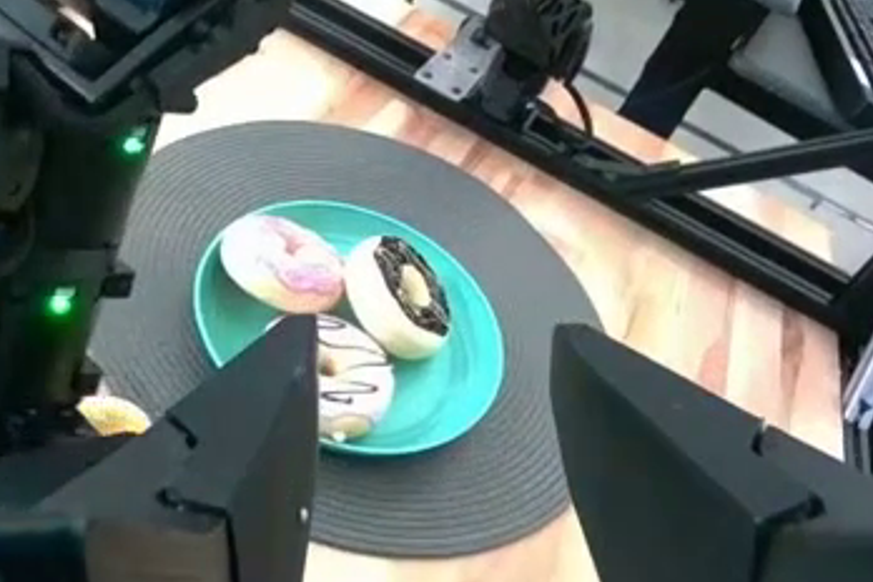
How far apart are the fingertips and the teal plate @ (447, 385) (meters)? Digits only.
0.411

